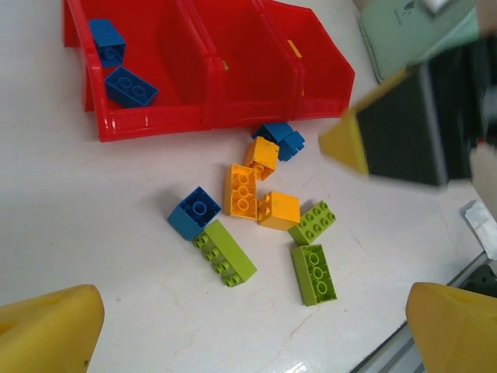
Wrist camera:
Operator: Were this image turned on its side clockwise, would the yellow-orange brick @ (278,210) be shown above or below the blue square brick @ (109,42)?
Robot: below
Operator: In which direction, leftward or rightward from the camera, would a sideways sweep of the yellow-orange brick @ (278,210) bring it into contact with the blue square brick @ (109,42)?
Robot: leftward
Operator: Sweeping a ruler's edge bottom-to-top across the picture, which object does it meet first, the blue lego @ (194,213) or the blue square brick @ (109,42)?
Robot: the blue lego
